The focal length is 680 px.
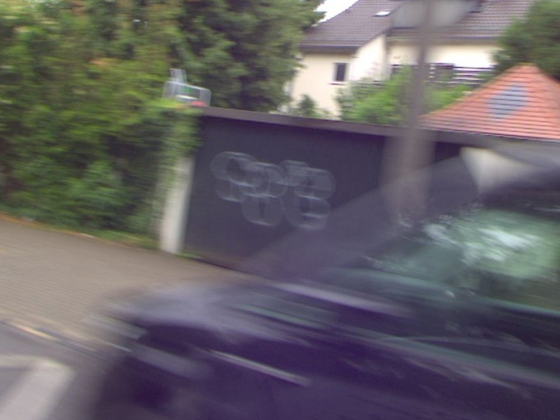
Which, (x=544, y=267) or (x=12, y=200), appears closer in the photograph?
(x=544, y=267)

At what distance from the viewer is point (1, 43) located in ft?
41.7

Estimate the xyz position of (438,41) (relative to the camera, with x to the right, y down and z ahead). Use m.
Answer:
(1.93, -1.97, 8.12)

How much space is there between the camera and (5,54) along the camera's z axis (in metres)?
12.5

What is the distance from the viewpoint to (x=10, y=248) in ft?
31.4

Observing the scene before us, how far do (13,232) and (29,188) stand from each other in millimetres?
2047

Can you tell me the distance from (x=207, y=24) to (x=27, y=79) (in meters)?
8.88

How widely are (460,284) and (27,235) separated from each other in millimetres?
9052

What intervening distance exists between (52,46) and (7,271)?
6.44 metres

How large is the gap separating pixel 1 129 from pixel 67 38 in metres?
2.04

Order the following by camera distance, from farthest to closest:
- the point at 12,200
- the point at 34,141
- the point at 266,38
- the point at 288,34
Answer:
1. the point at 288,34
2. the point at 266,38
3. the point at 12,200
4. the point at 34,141

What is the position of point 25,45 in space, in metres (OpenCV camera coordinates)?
(-4.59, -2.88, 12.52)

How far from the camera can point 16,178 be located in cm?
1473

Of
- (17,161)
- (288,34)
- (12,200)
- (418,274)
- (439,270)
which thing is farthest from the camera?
(288,34)

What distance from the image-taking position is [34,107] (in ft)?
41.4

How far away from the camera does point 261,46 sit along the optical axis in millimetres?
21122

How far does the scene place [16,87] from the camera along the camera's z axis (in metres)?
12.8

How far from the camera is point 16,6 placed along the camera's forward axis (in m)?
12.6

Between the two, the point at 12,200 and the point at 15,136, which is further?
the point at 12,200

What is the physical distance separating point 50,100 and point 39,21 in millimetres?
1465

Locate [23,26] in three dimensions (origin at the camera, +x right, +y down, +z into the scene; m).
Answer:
(-4.88, -3.38, 13.16)

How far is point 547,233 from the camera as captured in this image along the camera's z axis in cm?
191

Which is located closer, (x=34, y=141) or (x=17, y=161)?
(x=34, y=141)
